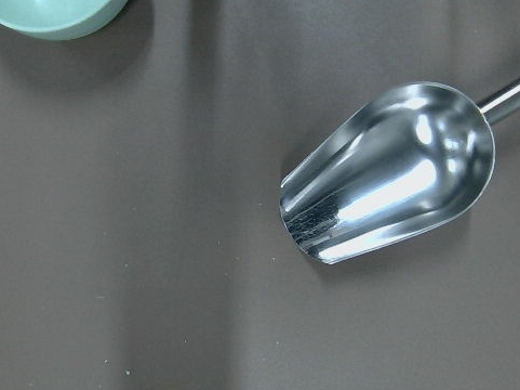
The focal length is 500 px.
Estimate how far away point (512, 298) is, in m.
0.362
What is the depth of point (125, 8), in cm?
39.9
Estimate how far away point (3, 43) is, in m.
0.409
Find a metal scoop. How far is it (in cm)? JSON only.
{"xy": [409, 163], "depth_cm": 34.4}
